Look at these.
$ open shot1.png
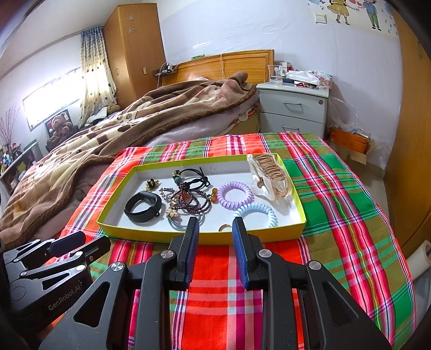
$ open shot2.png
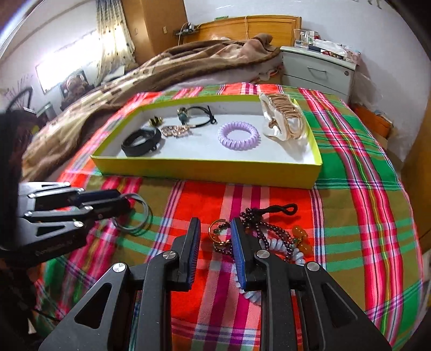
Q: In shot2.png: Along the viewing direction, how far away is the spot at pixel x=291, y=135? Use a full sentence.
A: The image puts the spot at pixel x=291, y=135 at a depth of 0.16 m.
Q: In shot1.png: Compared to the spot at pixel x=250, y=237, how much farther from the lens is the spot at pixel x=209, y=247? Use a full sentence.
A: The spot at pixel x=209, y=247 is farther from the camera than the spot at pixel x=250, y=237 by 0.09 m.
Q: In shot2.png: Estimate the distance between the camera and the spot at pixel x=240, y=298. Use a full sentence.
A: From the lens, the spot at pixel x=240, y=298 is about 0.10 m away.
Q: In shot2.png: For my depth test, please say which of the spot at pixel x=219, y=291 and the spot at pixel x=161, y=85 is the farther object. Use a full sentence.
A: Between the spot at pixel x=219, y=291 and the spot at pixel x=161, y=85, the object deeper in the scene is the spot at pixel x=161, y=85.
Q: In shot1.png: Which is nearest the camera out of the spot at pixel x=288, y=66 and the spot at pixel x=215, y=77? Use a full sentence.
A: Between the spot at pixel x=288, y=66 and the spot at pixel x=215, y=77, the one that comes first in depth is the spot at pixel x=288, y=66.
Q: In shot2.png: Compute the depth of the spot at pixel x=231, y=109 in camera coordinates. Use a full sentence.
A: The camera depth at the spot at pixel x=231, y=109 is 0.25 m.
